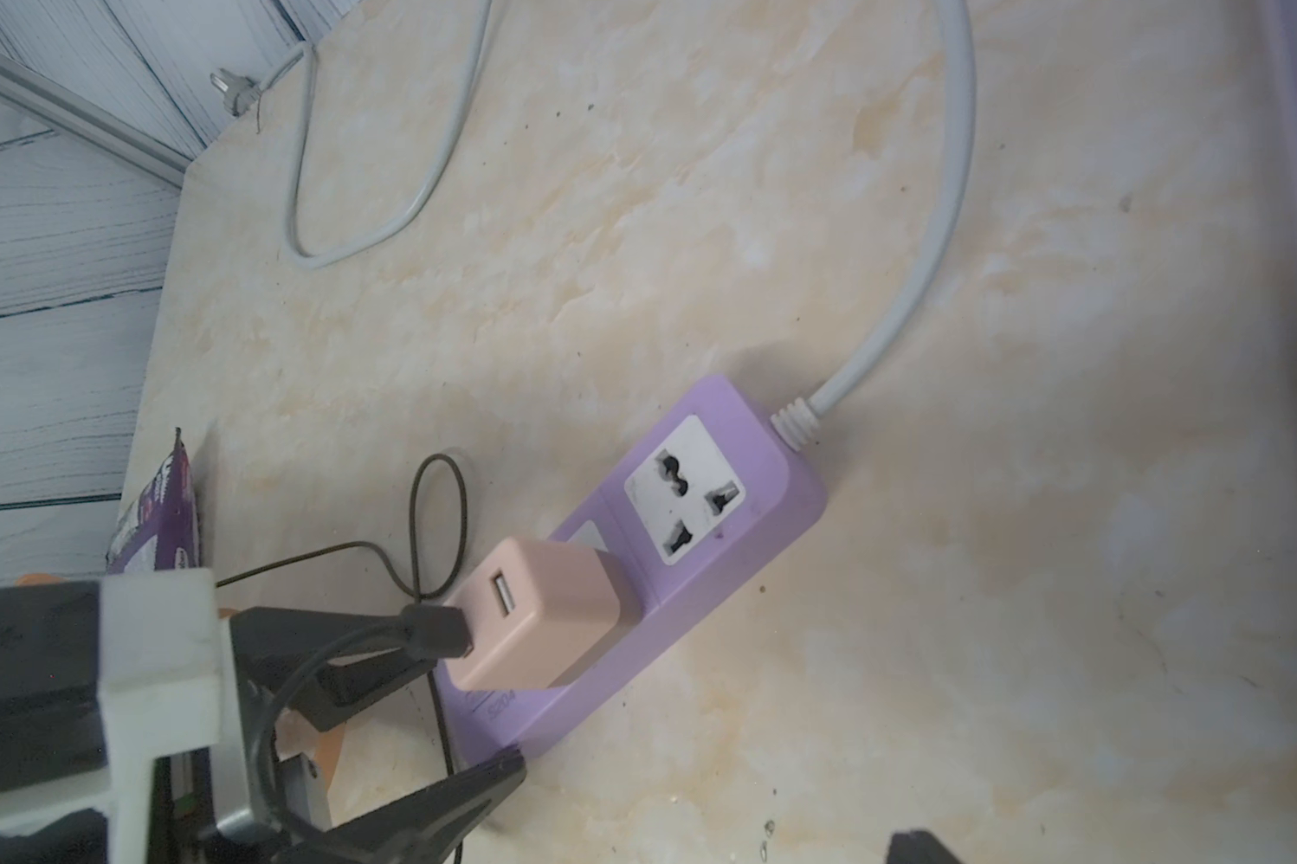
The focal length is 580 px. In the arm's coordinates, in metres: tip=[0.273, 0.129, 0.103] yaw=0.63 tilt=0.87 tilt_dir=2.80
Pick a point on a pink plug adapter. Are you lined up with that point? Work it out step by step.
Pink plug adapter: at (540, 611)
Where the gripper would land if lowered straight down: (838, 747)
Gap right in the image ≈ -0.059 m
Gap up in the image ≈ 0.034 m
Image right, in the arm's axes = (cos(yaw), sin(yaw)) = (cos(0.63), sin(0.63)) = (0.808, 0.589)
Image up, in the arm's axes = (-sin(yaw), cos(yaw)) = (-0.589, 0.808)
Move = gap right · image right + gap up · image up = -0.059 · (0.808, 0.589) + 0.034 · (-0.589, 0.808) = (-0.068, -0.007) m
Target = tip + move = (0.273, 0.129) + (-0.068, -0.007) = (0.205, 0.122) m
Length of the move = √((-0.068)² + (-0.007)²) = 0.068 m
Lined up (within 0.02 m)? 0.068 ≥ 0.02, so no
